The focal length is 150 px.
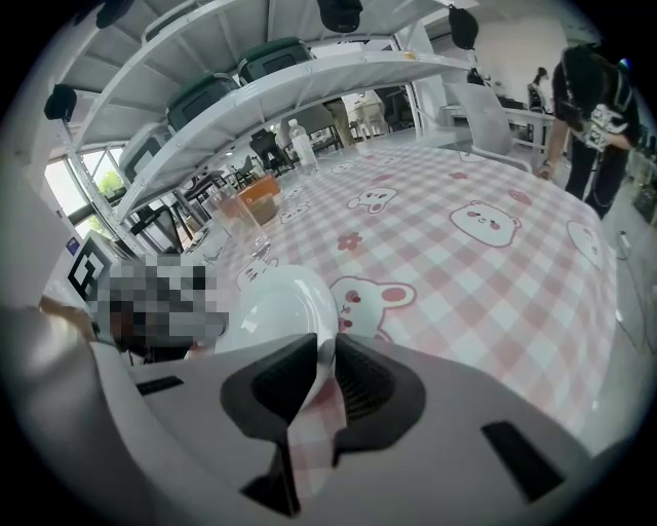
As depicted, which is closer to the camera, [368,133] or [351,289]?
[351,289]

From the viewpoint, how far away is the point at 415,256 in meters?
0.146

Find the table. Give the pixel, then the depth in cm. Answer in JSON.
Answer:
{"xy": [421, 247], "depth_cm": 15.1}

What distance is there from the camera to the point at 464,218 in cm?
15.0

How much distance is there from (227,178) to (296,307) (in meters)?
3.688

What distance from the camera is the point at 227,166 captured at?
8.895 feet

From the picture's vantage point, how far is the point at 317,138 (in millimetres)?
1053

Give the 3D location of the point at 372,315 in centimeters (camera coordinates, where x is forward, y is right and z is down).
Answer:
(12.4, 3.6, 4.8)

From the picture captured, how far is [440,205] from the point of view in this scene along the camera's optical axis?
0.180 metres

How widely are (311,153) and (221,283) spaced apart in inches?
21.57

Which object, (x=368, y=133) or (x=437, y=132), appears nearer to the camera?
(x=437, y=132)

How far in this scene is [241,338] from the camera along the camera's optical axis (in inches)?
5.79

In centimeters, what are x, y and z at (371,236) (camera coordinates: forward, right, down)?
(19.3, 5.3, -2.8)

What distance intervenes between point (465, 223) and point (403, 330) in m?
0.146

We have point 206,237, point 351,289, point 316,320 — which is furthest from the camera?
point 206,237

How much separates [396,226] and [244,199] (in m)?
0.575

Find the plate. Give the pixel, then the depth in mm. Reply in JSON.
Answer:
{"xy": [279, 302], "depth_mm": 155}

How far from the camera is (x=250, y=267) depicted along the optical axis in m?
0.258

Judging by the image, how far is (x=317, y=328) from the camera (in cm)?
12.2
